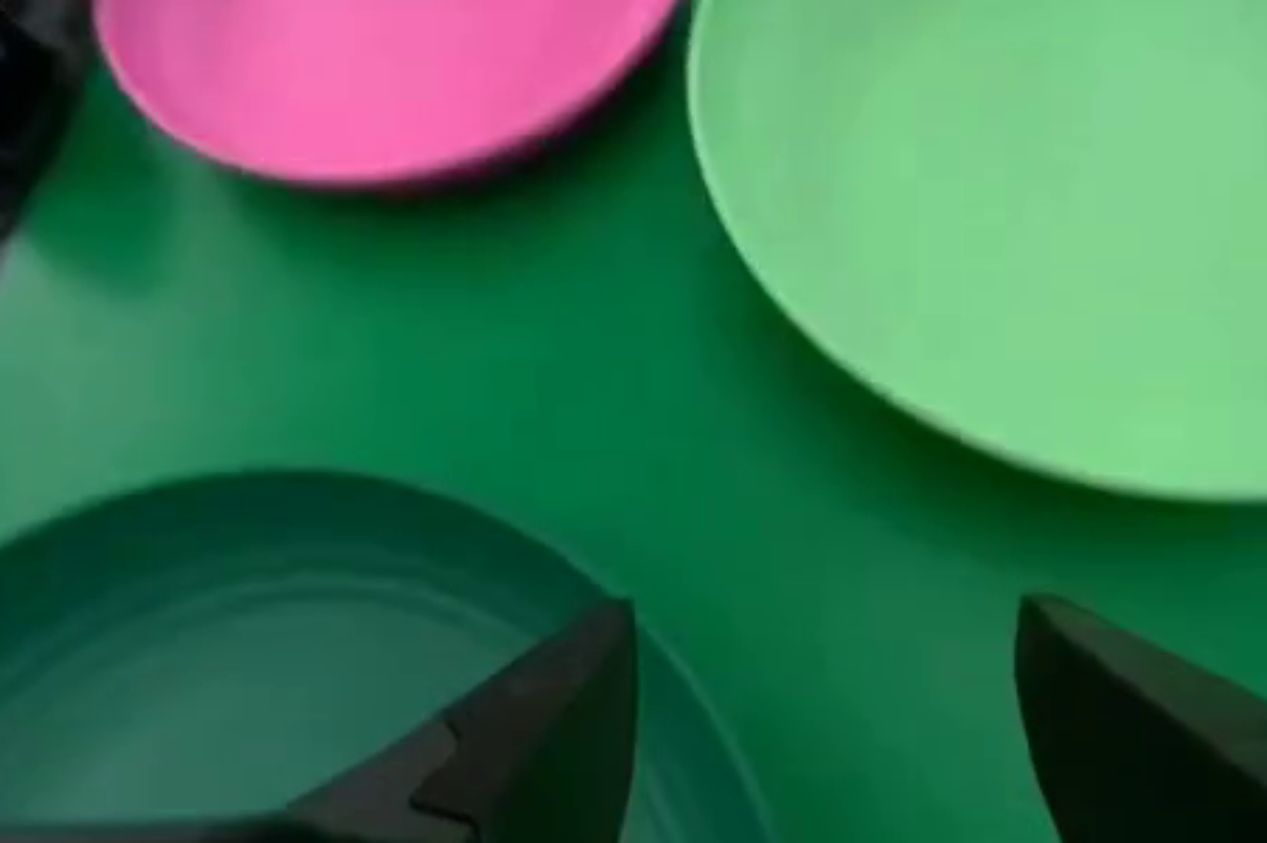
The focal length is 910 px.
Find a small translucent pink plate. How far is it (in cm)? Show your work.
Position in the image: (327, 94)
Edge pixels: (130, 94), (605, 94)
Size in the image = 605 - 130 = 475 px
Real size ≈ 15.2 cm
Distance = focal length · real size / size in the image = 910 · 15.2 / 475 = 29.1 cm
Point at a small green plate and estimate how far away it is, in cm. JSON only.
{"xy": [1206, 240], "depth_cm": 24.3}
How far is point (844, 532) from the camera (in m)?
0.239
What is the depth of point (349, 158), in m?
0.294
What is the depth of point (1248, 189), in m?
0.247
